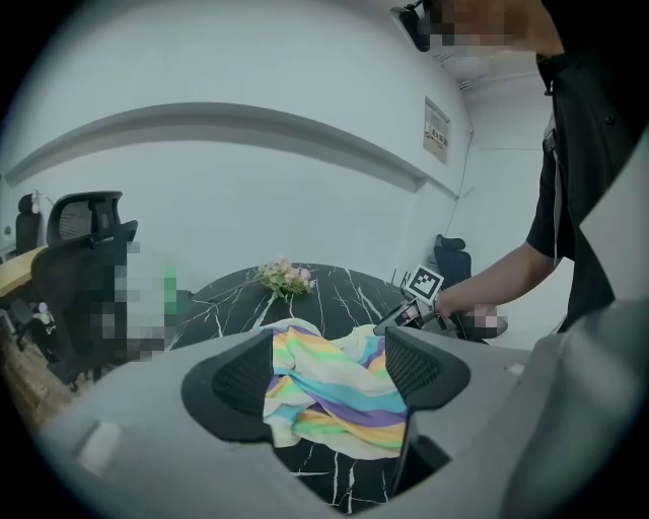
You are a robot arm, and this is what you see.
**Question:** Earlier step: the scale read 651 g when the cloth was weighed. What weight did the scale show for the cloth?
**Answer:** 651 g

**Question:** Compute the depth of the wall near (254, 202) in camera coordinates. (in m) Answer in JSON.
**Answer:** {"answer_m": 0.821}

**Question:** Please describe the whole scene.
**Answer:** A gripper's jaws are over a black, white-veined table with a crumpled striped cloth and some flowers on it. A person in dark clothing stands on the right, with a hand near a device bearing a black-and-white square marker. Black office chairs and plain white walls are in the background.

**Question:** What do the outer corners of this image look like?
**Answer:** Dark, from the fisheye lens

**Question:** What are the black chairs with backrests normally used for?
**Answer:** Sitting on

